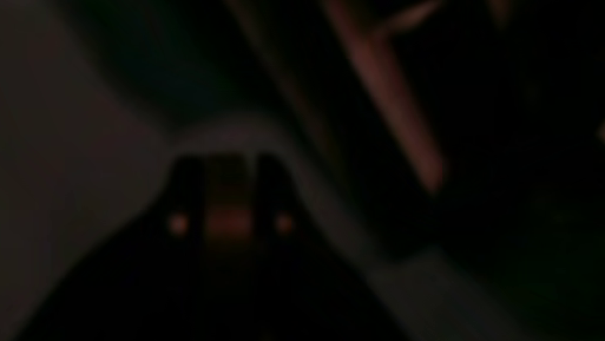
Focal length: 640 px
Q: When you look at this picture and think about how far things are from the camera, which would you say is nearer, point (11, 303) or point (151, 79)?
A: Point (11, 303)
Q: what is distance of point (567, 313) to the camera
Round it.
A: 23 cm
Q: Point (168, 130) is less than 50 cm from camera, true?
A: Yes
